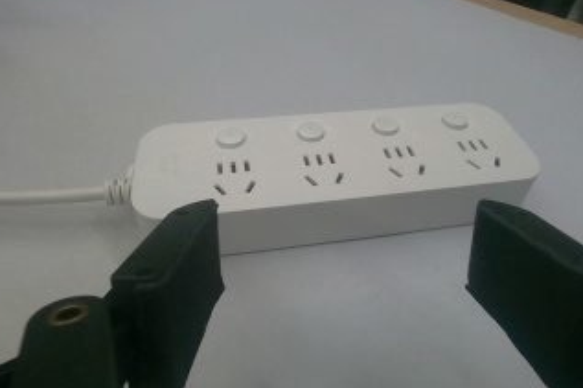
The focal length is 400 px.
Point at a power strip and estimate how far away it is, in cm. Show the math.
Pixel: (322, 177)
Opposite edges: (132, 193), (537, 164)
Span in the image = √((537 - 132)² + (193 - 164)²) = 406 px
Actual span ≈ 19.6 cm
Distance from the camera = focal length × actual span / span in the image = 400 × 19.6 / 406 = 19.3 cm
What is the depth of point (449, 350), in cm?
16.6
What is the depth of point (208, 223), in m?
0.092
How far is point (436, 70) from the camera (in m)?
0.325
